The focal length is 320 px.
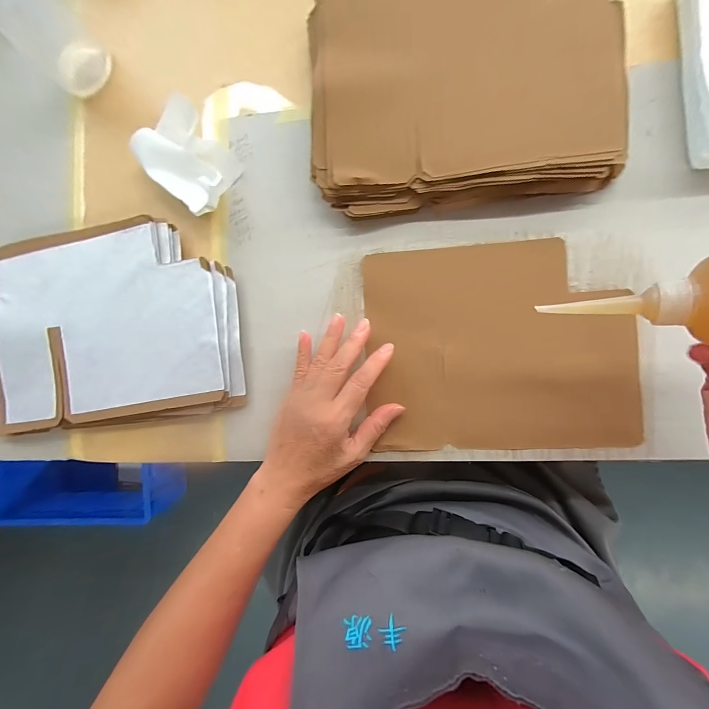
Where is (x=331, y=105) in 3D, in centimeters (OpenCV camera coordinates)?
(-2.0, -22.2, 28.5)

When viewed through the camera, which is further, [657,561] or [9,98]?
[657,561]

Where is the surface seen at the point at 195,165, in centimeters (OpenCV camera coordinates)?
(-16.0, -19.0, 32.2)

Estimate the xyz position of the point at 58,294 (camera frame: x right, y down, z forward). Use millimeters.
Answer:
(-307, -63, 332)

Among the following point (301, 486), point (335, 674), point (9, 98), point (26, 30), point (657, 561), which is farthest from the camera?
point (657, 561)

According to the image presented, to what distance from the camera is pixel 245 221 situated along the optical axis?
33.9 cm

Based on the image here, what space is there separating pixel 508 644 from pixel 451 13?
477mm

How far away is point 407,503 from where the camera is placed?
33.5cm

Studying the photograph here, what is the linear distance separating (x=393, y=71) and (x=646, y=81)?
0.24m

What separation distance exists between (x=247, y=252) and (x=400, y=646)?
1.131ft

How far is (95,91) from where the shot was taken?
1.185 ft

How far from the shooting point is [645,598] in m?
0.88

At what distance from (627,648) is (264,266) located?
38.1 cm

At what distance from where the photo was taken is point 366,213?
311mm

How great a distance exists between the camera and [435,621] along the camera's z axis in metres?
0.20

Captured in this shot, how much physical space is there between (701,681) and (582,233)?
317 millimetres

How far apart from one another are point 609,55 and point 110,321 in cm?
50.8

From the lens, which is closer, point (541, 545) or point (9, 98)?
point (541, 545)

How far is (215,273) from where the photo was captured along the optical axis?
0.32 meters

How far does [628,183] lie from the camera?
29.8 cm

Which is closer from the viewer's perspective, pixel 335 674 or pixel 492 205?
pixel 335 674

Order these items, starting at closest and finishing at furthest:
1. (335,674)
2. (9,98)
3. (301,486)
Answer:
(335,674), (301,486), (9,98)

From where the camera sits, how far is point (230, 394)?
31.9 cm
